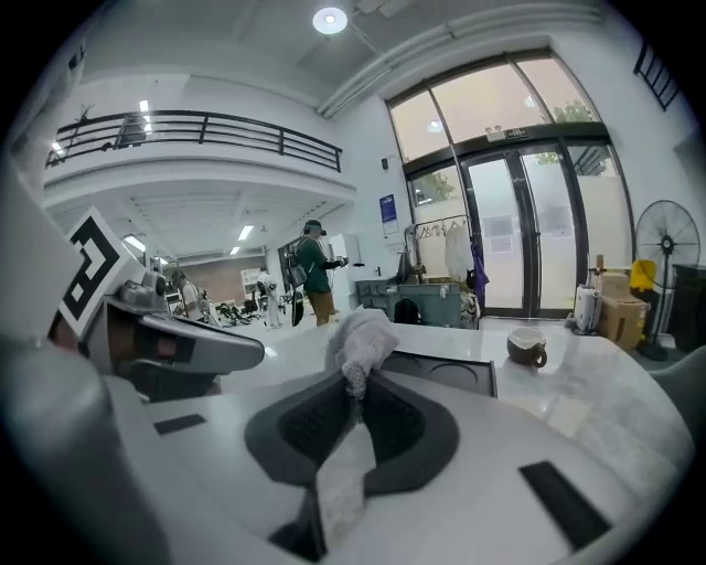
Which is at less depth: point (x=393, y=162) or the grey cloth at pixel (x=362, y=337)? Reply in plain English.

In the comparison between point (x=393, y=162) and the grey cloth at pixel (x=362, y=337), the closer to the camera is the grey cloth at pixel (x=362, y=337).

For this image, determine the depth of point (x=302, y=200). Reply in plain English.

Along the camera's viewing axis, point (x=302, y=200) is 327.7 cm out.

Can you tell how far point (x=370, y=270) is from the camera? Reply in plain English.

Seen from the camera, point (x=370, y=270) lies at a depth of 324.7 cm.

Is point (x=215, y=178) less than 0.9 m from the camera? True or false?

False.

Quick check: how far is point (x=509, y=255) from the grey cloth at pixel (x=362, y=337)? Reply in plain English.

The Euclidean distance from point (x=509, y=255) to the grey cloth at pixel (x=362, y=337) measures 286.2 cm.

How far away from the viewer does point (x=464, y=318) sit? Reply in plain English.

In camera coordinates, point (x=464, y=318) has a depth of 203.0 cm.

